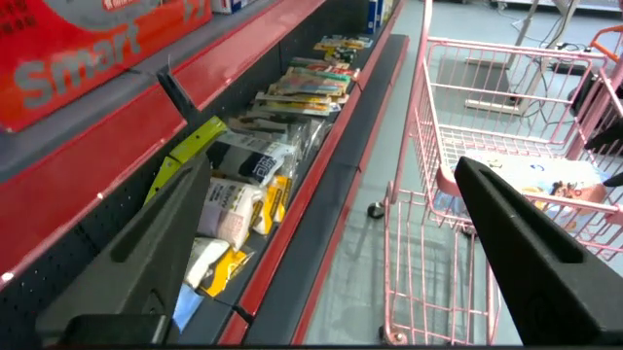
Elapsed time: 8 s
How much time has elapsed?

8 seconds

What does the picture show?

Black gripper fingers frame a view of dark shelves with red edges holding packaged items, with a pink wire shopping cart on the right.

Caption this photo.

A gripper reaches between a shelf of packaged goods and a pink shopping cart.

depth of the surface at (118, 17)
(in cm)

24.8 cm.

